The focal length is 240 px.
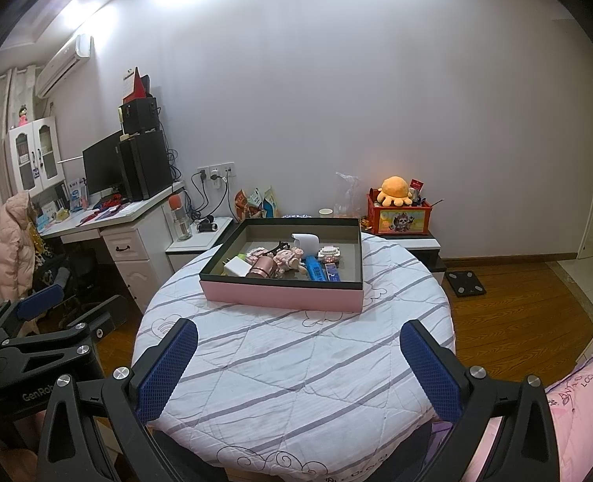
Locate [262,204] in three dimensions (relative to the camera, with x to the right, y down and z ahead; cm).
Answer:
(-18.7, -20.7, 133.7)

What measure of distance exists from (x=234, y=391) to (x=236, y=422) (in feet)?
0.151

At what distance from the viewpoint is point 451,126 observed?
3.575ft

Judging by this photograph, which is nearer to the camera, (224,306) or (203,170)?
(224,306)

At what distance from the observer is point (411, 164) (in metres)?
1.237

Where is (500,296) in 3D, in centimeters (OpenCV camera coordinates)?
(138.3, 35.5, 117.3)

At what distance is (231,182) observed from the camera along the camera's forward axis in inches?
55.80

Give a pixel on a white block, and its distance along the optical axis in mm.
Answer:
(239, 267), 458 mm

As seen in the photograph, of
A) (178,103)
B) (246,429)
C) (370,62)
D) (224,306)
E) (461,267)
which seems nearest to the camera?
(246,429)

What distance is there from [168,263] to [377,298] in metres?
1.238

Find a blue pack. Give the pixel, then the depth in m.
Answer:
(317, 269), 0.452 m

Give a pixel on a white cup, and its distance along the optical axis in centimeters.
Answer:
[306, 242], 49.3 centimeters

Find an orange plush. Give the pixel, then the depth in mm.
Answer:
(396,189), 1145 mm

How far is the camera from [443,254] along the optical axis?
1486mm

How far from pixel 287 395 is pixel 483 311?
57.35 inches

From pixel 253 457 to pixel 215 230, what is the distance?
4.229 ft

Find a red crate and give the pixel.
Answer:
[400,219]

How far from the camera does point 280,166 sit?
4.397ft

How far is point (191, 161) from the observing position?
1.376 meters

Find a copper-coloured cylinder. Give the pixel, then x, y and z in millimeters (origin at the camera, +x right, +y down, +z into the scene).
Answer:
(262, 268), at (-60, 48, 431)

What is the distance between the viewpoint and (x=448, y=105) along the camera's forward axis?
103.6 centimetres

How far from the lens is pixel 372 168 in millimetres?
1282

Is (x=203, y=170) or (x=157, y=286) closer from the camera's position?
(x=157, y=286)
